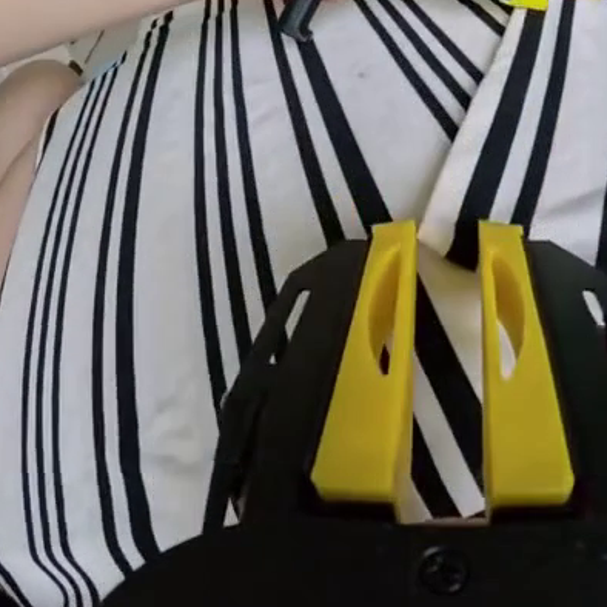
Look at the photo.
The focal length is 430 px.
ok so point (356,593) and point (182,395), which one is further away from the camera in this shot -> Point (182,395), by depth.
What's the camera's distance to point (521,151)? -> It's about 25.0 cm away.
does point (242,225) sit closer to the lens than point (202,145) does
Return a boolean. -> true
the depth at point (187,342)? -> Approximately 30.6 cm.
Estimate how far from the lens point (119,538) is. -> That's 26.8 cm.
